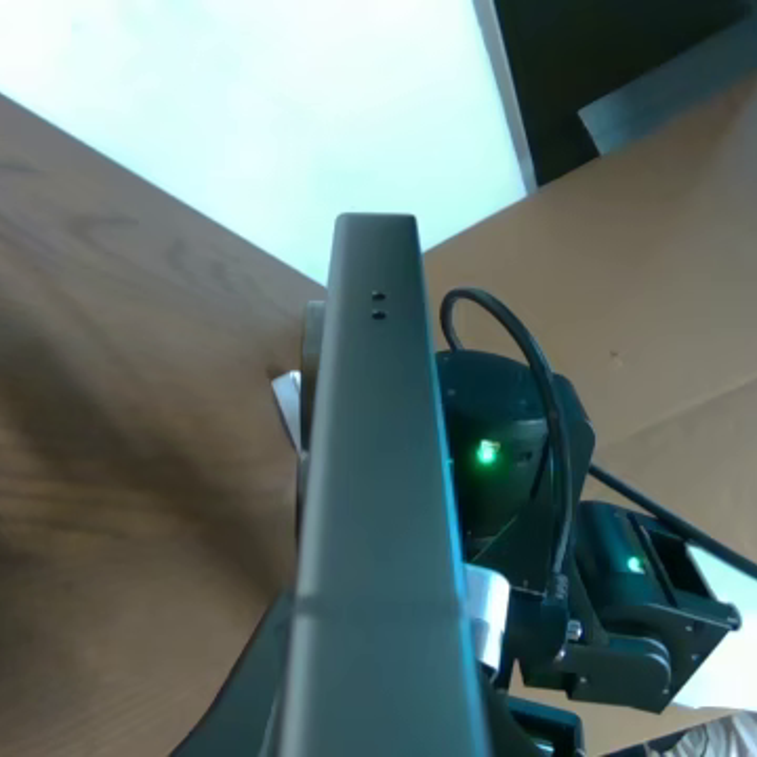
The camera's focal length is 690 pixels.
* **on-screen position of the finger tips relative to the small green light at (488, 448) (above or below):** below
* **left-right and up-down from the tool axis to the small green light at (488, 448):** 4 cm to the right, 6 cm down
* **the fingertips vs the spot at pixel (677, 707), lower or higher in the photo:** higher
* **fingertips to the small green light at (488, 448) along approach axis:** 13 cm
